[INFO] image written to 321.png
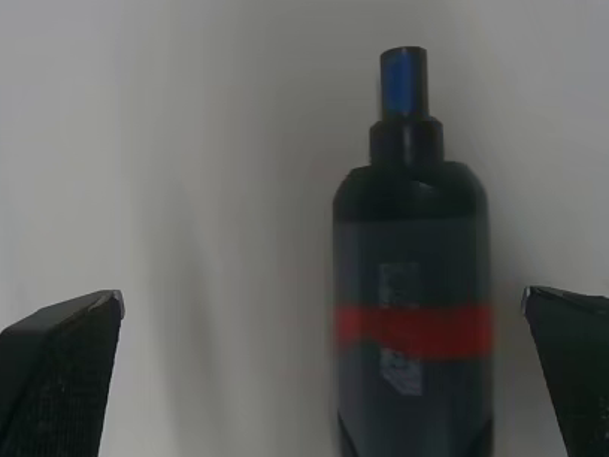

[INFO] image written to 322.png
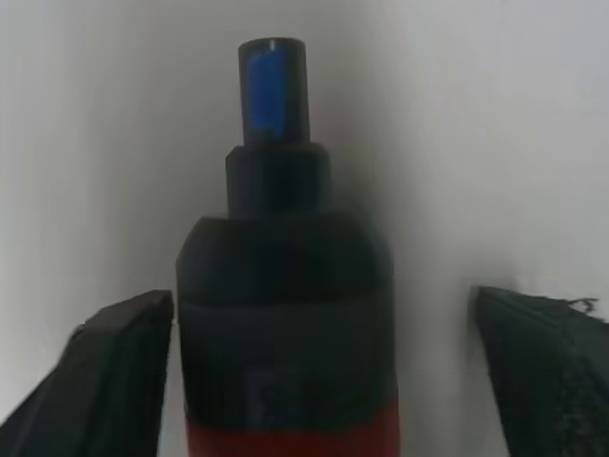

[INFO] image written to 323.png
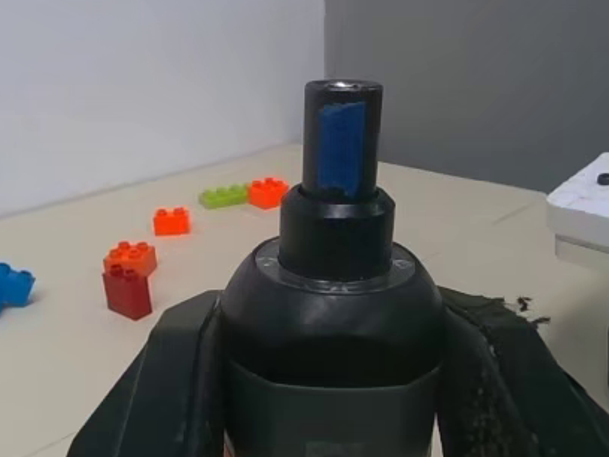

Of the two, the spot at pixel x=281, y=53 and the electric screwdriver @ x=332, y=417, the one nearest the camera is the electric screwdriver @ x=332, y=417.
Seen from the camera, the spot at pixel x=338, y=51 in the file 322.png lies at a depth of ten centimetres.
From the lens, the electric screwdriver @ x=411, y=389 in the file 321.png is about ten centimetres away.
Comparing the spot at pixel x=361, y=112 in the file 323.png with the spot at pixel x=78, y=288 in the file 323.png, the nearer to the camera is the spot at pixel x=361, y=112 in the file 323.png.
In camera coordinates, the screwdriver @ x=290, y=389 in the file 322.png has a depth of eight centimetres.
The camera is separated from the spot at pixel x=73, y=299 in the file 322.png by eleven centimetres.
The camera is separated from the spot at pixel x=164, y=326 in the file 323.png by eight centimetres.
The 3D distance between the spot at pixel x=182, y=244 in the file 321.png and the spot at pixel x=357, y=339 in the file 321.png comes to seven centimetres.
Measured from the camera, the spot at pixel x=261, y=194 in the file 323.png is sixty-one centimetres away.
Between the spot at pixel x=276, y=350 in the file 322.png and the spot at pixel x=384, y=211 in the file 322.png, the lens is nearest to the spot at pixel x=276, y=350 in the file 322.png.
